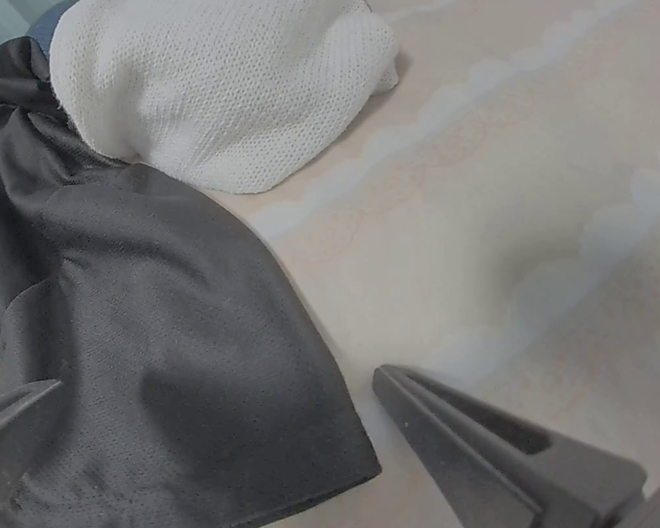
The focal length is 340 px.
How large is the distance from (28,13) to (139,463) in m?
1.442

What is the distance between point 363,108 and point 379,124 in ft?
0.042

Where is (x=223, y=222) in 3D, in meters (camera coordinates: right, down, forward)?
(-0.039, -0.015, 0.120)

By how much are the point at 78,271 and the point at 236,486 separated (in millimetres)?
107

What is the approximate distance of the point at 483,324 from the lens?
9.4cm

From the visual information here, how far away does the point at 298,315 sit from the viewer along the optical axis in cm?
10.3

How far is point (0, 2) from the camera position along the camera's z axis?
55.3 cm

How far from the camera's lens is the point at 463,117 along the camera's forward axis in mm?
126

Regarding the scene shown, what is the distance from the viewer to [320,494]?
78 mm

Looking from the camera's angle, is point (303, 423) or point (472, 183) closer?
point (303, 423)

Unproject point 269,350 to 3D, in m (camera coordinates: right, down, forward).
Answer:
(-0.017, 0.025, 0.097)

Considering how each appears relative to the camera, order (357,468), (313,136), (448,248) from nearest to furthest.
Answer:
(357,468) → (448,248) → (313,136)

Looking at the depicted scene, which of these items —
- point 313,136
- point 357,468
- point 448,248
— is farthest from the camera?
point 313,136

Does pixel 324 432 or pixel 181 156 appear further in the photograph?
pixel 181 156

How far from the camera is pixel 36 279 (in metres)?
0.112

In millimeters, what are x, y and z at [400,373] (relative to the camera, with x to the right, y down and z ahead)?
(19, 27, 88)

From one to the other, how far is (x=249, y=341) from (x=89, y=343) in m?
0.065

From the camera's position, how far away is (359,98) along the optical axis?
0.129 metres

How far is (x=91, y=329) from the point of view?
0.350 ft

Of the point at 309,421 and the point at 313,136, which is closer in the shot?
the point at 309,421

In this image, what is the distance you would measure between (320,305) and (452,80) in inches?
4.35

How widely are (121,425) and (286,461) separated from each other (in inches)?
2.13

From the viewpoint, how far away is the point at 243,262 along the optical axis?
111 mm
